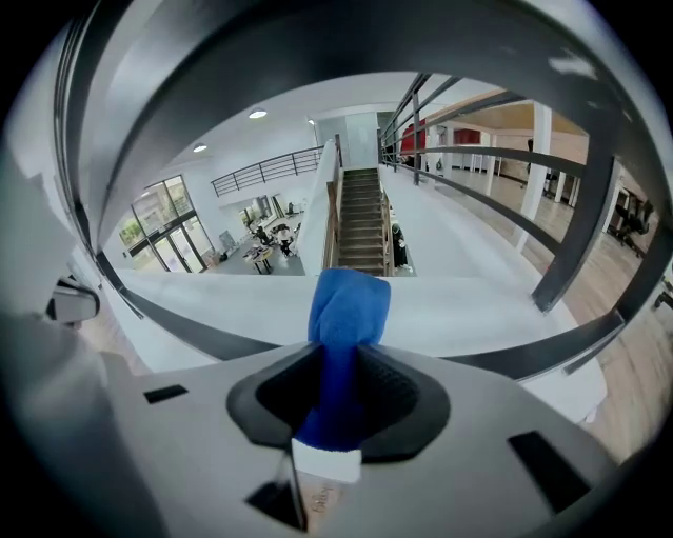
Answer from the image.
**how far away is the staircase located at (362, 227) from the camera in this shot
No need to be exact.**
418 cm

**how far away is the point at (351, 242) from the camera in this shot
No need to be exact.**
412 cm

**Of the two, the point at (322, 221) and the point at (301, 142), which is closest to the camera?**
The point at (322, 221)

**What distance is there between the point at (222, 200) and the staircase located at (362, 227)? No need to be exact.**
713 cm

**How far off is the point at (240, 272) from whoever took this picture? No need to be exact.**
582 cm

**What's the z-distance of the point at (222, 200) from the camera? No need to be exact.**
653 cm

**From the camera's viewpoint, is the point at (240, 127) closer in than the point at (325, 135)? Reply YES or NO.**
YES

